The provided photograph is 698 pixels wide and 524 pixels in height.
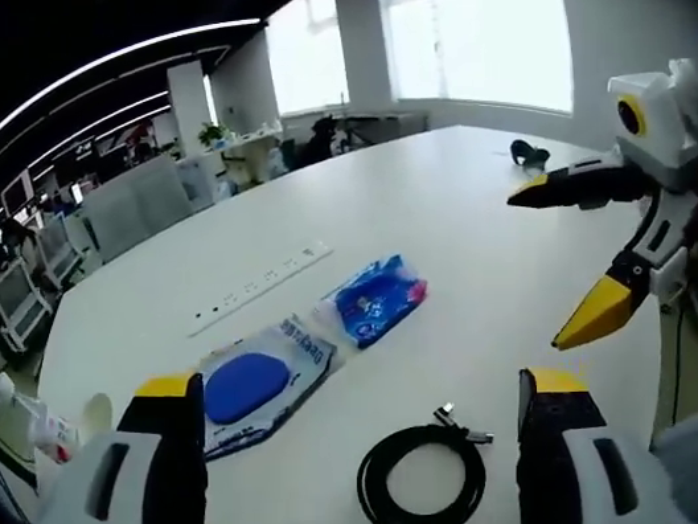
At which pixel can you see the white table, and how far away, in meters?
(458, 222), 0.533 meters

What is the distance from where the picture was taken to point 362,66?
8.003ft

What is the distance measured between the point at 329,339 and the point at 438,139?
1273 mm

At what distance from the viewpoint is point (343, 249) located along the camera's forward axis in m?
0.510

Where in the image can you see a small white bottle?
(44,425)

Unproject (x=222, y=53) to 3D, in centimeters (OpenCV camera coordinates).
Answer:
(-260.8, -424.1, 411.9)

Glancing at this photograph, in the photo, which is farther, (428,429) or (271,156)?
(271,156)

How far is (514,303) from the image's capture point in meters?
0.330

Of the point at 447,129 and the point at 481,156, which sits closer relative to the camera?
the point at 481,156

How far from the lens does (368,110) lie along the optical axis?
270.5cm

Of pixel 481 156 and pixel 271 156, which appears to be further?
pixel 271 156

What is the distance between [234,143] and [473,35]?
2.707m

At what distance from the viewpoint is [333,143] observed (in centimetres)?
263.5

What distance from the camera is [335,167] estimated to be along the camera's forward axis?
102.1 cm

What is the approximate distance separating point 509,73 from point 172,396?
2.474m

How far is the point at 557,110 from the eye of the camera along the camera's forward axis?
1415 millimetres

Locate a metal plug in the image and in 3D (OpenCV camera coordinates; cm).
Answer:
[421,480], at (6.1, 18.7, 18.0)

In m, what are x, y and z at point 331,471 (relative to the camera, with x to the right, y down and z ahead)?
(-0.017, 0.188, 0.200)

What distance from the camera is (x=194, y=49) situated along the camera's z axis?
3.300m

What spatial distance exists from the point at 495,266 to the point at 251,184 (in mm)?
4122

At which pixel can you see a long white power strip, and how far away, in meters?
(262, 286), 0.451 meters
